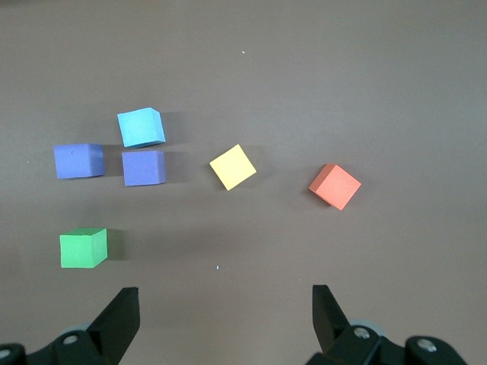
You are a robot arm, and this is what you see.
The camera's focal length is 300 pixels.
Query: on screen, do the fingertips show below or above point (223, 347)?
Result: Above
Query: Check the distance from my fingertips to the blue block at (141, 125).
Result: About 16.9 in
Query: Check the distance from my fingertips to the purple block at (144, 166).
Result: About 16.1 in
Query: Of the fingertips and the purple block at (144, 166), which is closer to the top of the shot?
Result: The purple block at (144, 166)
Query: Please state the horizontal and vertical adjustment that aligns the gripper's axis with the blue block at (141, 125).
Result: 6.7 in to the left; 4.7 in up
